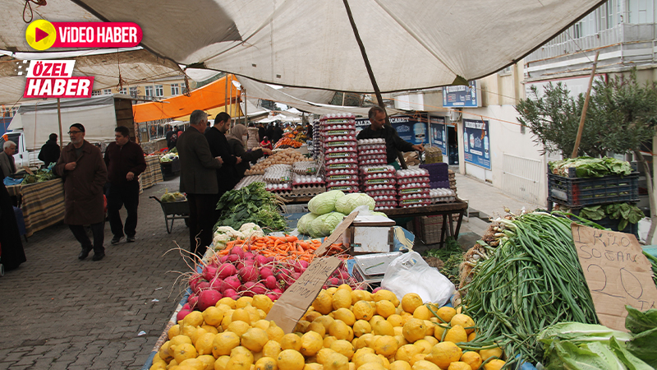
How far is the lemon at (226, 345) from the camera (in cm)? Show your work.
Edge pixels: (212, 343), (239, 343)
Real size ≈ 13.4 cm
Size in the image = 239 - 212 = 27 px
Focal length ≈ 420 px
Depth = focal length × real size / size in the image = 420 × 13.4 / 27 = 208.4 cm
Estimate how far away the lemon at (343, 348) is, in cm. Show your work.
Edge pixels: (332, 341), (353, 353)
Real size ≈ 12.2 cm
Size in the image = √((353 - 332)² + (353 - 341)²) = 24 px
Depth = focal length × real size / size in the image = 420 × 12.2 / 24 = 213.5 cm
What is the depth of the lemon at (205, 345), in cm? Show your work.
Edge pixels: (206, 332), (206, 354)
Real size ≈ 11.1 cm
Size in the image = 354 - 332 = 22 px
Depth = focal length × real size / size in the image = 420 × 11.1 / 22 = 211.9 cm
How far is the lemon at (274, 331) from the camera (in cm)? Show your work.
Edge pixels: (269, 321), (284, 334)
Real size ≈ 9.9 cm
Size in the image = √((284 - 269)² + (334 - 321)²) = 20 px
Depth = focal length × real size / size in the image = 420 × 9.9 / 20 = 207.9 cm
